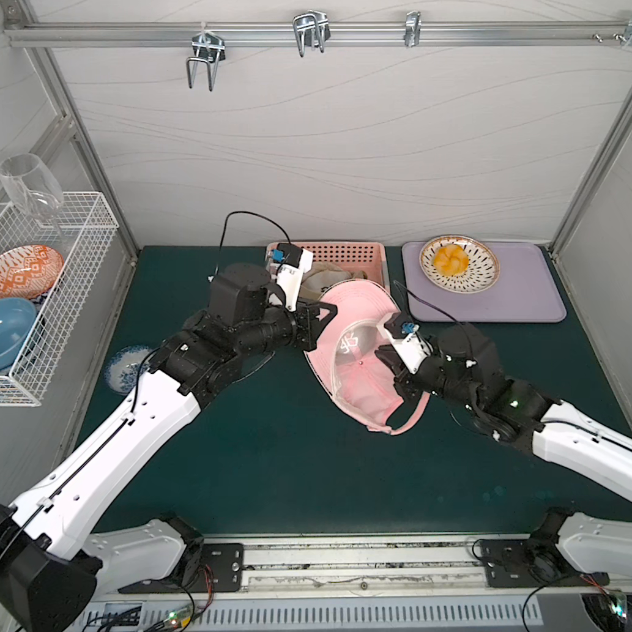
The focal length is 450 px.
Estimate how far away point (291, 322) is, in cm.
61.4
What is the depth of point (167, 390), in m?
0.478
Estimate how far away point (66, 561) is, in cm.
40.2
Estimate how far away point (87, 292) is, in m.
0.720
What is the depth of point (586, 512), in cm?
65.5
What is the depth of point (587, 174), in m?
1.088
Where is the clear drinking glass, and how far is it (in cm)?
(45, 198), 69.8 cm
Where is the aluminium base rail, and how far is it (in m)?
(286, 569), 0.760 m
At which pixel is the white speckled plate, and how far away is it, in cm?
(481, 274), 116.4 cm
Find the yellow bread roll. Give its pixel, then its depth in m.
(451, 259), 1.166 m
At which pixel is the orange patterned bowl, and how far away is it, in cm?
(38, 267), 73.2 cm
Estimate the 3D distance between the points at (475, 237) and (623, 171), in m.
0.360
